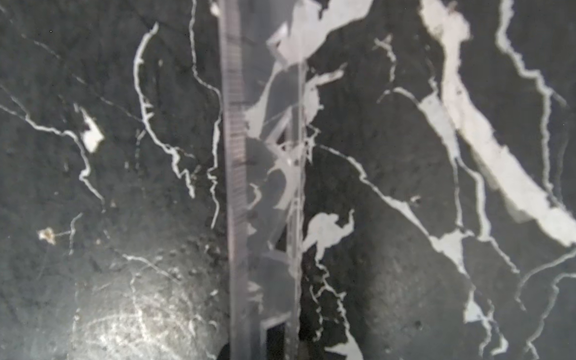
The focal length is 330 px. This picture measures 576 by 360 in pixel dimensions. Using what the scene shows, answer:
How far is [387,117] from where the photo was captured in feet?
0.251

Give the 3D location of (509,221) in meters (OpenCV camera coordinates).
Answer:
(0.054, 0.009, 0.084)

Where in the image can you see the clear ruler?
(261, 158)

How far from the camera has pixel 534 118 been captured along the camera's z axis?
0.078m

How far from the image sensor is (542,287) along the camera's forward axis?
8.8 centimetres

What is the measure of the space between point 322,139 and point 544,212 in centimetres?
5.7

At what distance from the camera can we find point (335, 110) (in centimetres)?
7.6

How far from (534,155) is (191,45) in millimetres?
82

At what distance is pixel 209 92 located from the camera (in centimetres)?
7.3

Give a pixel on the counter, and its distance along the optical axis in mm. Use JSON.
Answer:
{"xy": [18, 128], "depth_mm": 74}

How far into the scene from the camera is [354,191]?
0.263ft

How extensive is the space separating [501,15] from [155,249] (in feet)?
0.308

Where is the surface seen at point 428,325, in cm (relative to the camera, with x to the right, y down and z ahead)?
(3.7, 3.5, 9.0)

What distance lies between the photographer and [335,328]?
3.49 inches

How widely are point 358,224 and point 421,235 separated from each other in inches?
0.62

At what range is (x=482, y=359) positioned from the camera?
0.304 feet
